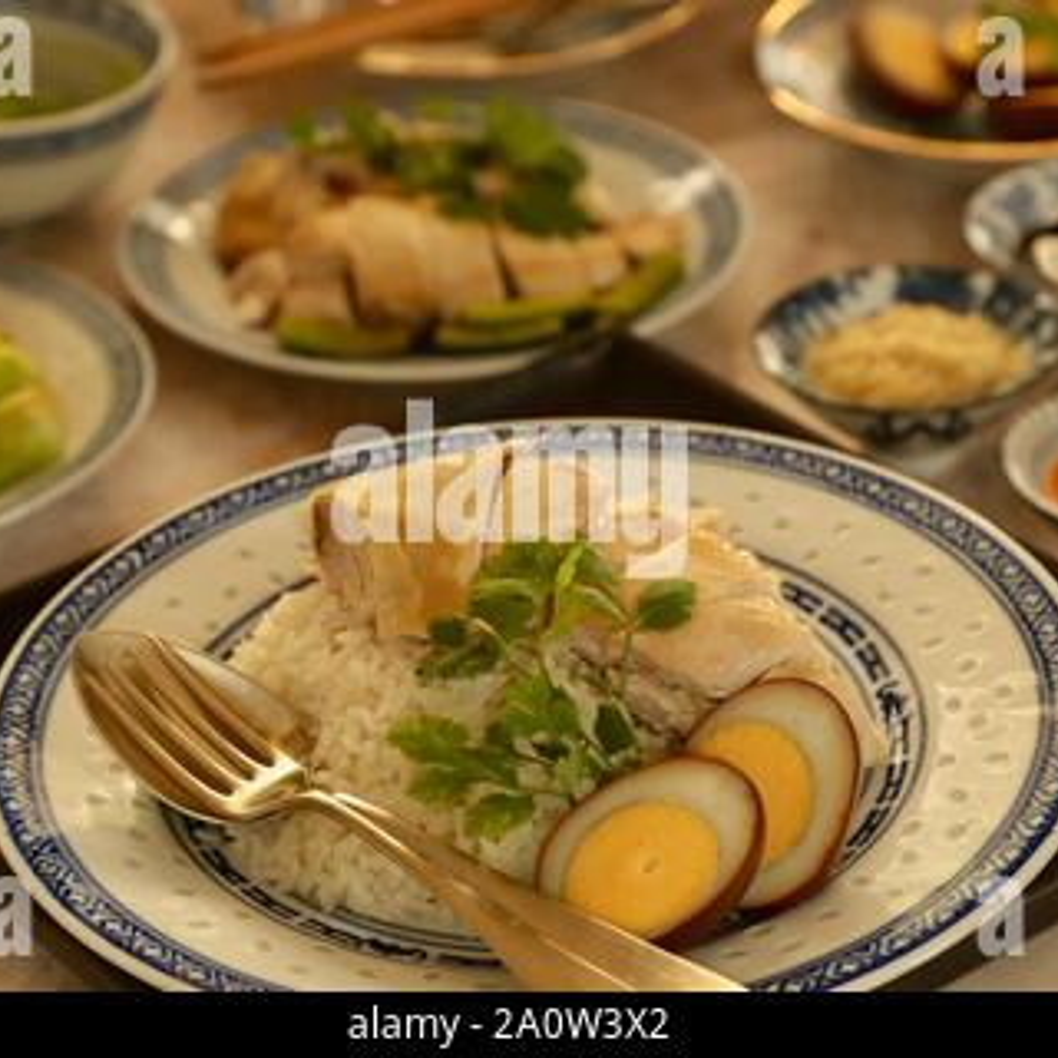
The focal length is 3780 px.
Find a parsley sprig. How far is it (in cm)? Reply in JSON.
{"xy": [533, 686], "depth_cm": 84.8}
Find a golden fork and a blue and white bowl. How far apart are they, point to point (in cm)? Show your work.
Golden fork: pixel (266, 778), depth ≈ 86.9 cm
Blue and white bowl: pixel (907, 289), depth ≈ 112.3 cm
Gap across the image ≈ 21.6 cm
Depth gap = 112.3 - 86.9 = 25.4 cm
Distance = √(gap across the image² + depth gap²) = √(21.6² + 25.4²) = 33.3 cm
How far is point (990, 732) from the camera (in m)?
0.859
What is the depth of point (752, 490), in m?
0.962
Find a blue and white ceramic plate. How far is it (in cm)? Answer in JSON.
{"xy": [841, 563], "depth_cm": 93.3}
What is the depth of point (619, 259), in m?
1.165
